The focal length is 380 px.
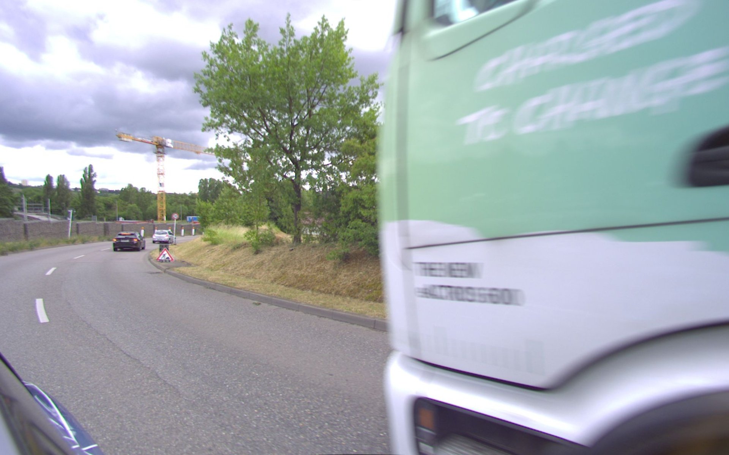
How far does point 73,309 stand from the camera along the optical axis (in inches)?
316

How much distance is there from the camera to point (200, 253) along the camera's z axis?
817 inches

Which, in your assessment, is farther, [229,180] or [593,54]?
[229,180]

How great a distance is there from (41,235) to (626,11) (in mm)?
40486

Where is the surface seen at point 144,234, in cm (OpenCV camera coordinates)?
(-3112, 112, 5502)

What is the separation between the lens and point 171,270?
53.1ft

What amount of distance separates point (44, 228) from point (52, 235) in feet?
5.27

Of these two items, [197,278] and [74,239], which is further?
[74,239]

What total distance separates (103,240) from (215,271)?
36.0 meters

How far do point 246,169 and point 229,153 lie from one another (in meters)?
2.86

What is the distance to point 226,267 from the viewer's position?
14.4m

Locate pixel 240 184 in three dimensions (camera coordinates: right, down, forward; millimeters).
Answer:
(-5667, -1952, 18118)

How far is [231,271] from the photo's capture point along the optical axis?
13.6 metres

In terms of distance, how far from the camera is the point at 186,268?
58.0 feet

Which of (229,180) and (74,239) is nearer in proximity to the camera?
(229,180)

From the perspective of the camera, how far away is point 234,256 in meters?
15.8

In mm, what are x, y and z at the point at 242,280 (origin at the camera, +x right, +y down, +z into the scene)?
(-3803, 1707, 12329)

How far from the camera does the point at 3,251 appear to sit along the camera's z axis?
21.7 meters

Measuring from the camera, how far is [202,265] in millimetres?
16565

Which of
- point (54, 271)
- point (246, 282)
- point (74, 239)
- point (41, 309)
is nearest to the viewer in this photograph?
point (41, 309)

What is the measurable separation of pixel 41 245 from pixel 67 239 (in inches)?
267

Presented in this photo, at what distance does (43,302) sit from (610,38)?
38.1 feet

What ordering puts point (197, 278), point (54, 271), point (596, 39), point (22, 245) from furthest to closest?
point (22, 245) > point (54, 271) > point (197, 278) > point (596, 39)
